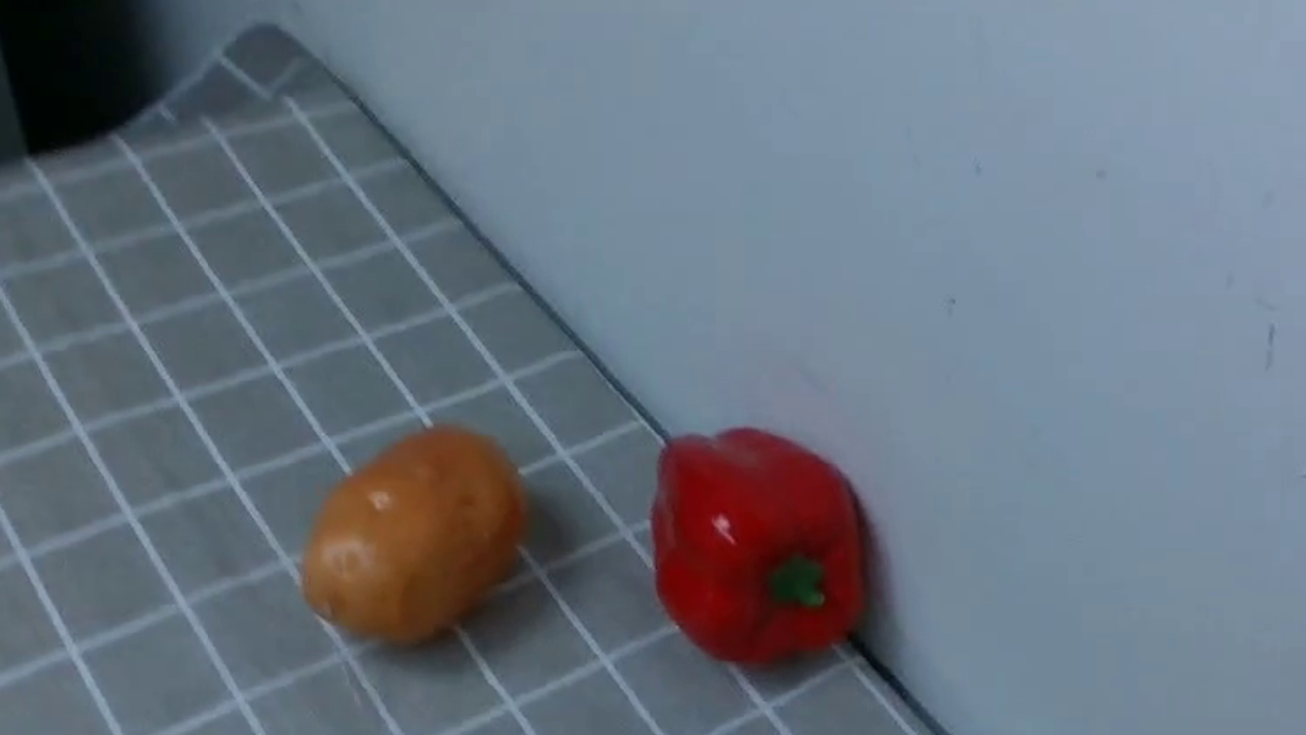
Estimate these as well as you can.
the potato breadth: 8.3 centimeters
